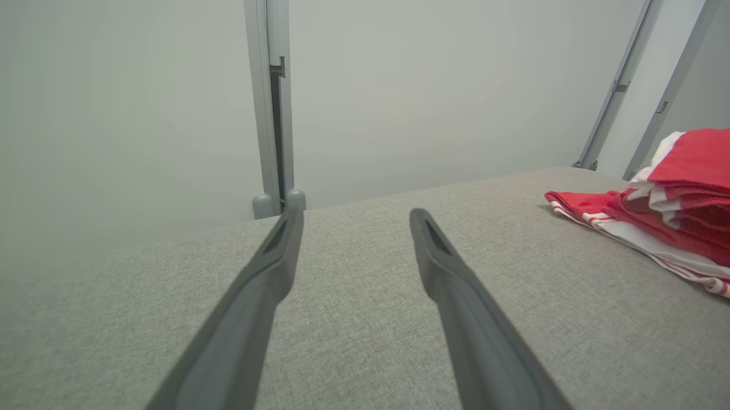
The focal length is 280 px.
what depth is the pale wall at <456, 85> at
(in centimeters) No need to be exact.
65 cm
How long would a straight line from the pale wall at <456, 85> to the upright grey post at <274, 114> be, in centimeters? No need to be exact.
42 cm
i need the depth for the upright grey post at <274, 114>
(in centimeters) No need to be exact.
53 cm
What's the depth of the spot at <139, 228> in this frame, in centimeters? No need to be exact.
51 cm
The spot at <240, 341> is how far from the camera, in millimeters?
60 mm
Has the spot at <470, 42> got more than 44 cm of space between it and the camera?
yes
